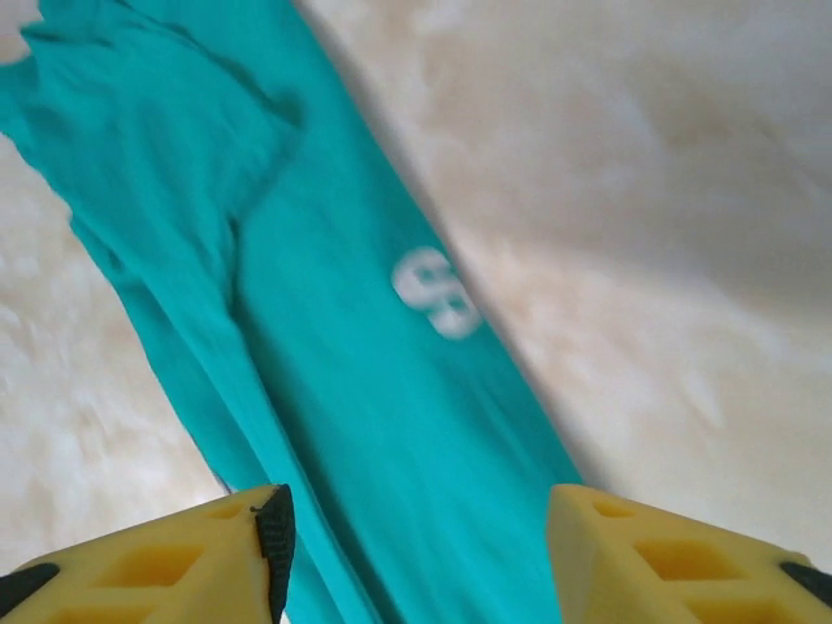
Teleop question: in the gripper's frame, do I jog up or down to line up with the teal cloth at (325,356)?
The gripper should go down.
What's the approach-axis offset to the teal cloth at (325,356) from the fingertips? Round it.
Estimated 11 cm.
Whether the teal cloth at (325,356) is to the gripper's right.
No.
